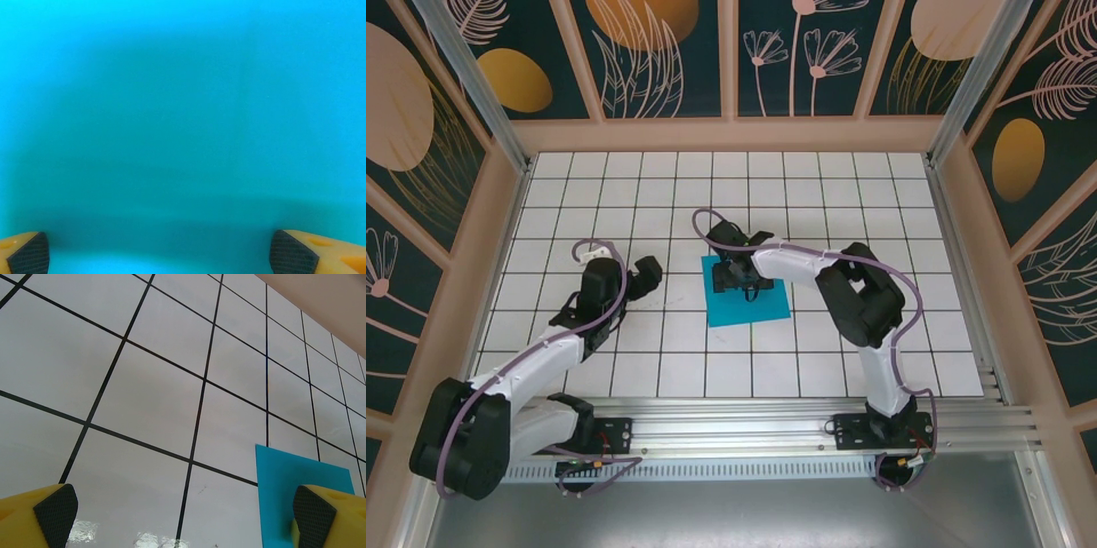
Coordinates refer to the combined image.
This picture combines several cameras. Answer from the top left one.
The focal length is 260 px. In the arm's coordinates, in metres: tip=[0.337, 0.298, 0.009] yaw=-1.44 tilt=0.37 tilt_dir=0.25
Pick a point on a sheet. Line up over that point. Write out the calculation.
Sheet: pixel (154, 119)
Going straight down, the gripper lands at: (160, 244)
Error right in the picture: about 0.000 m
Error up in the picture: about 0.044 m
Picture right, in the arm's axes = (cos(yaw), sin(yaw)) = (cos(-1.44), sin(-1.44)) = (0.130, -0.991)
Picture up, in the arm's axes = (-sin(yaw), cos(yaw)) = (0.991, 0.130)
Move = error right * picture right + error up * picture up = 0.000 * (0.130, -0.991) + 0.044 * (0.991, 0.130) = (0.044, 0.006) m
New position = tip + move = (0.337, 0.298) + (0.044, 0.006) = (0.381, 0.304) m
Length of the move = sqrt(0.044^2 + 0.006^2) = 0.044 m
Already lined up (within 0.02 m)? 0.044 >= 0.02, so no
